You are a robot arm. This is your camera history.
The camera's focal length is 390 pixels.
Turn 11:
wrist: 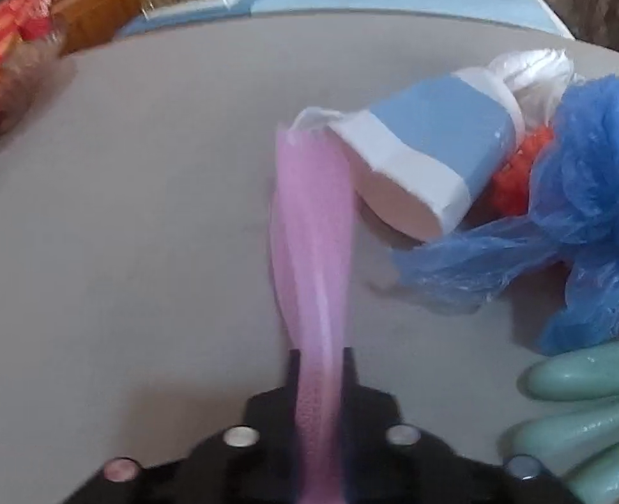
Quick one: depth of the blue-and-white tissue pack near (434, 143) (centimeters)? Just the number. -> 15.0
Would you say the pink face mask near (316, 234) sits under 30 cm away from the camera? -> Yes.
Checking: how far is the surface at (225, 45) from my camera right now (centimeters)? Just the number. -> 32.5
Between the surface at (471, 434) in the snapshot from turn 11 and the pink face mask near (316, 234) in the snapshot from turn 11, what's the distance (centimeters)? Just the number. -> 9.2
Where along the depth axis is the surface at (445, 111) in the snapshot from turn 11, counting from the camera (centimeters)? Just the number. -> 15.6
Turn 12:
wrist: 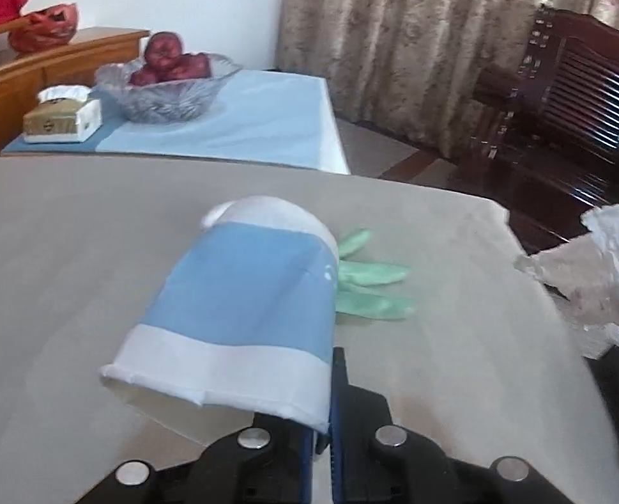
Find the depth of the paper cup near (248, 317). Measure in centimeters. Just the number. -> 10.6
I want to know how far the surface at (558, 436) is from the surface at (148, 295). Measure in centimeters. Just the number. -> 36.5
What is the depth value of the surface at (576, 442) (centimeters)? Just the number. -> 23.6
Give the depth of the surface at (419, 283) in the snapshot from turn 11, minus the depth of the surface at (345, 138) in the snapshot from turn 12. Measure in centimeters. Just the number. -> -187.4
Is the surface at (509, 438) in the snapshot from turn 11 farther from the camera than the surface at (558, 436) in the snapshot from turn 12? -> No.
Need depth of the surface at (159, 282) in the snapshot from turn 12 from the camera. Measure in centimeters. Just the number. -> 33.0
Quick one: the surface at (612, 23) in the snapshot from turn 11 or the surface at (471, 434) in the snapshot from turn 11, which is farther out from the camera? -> surface at (612, 23) in the snapshot from turn 11
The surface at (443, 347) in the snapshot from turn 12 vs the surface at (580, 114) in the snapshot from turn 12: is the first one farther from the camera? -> No.
